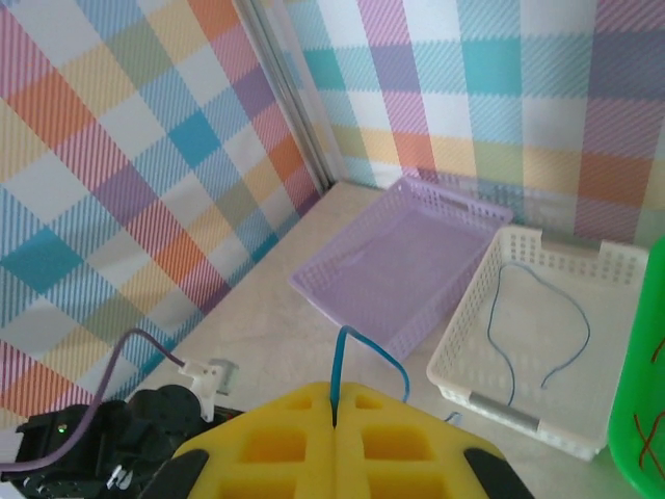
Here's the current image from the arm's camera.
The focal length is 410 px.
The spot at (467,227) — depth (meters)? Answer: about 0.793 m
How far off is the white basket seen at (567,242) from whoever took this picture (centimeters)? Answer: about 61.6 cm
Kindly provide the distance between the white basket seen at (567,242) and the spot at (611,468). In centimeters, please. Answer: about 30.4 cm
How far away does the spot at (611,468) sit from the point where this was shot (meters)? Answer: about 0.475 m
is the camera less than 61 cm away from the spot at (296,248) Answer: nope
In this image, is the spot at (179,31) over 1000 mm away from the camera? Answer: nope
